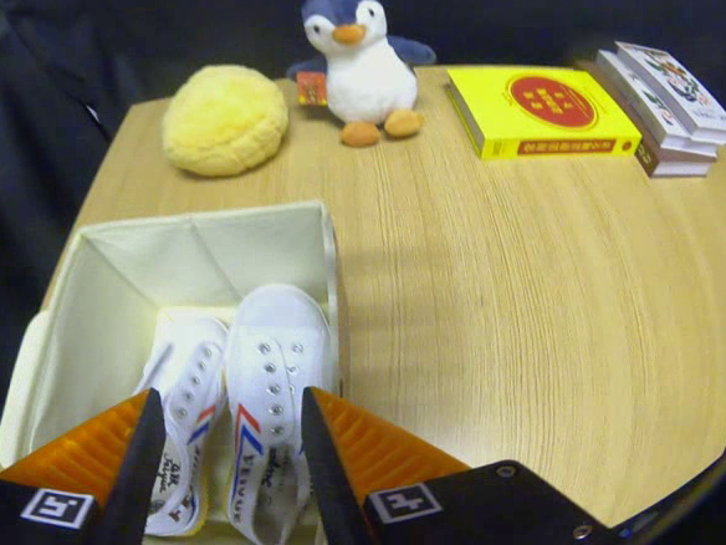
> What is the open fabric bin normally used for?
storing things
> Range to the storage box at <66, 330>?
Looks like 22.6 centimetres.
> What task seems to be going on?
handling shoes in a storage box
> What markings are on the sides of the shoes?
They have red and blue stripes with dark lettering.
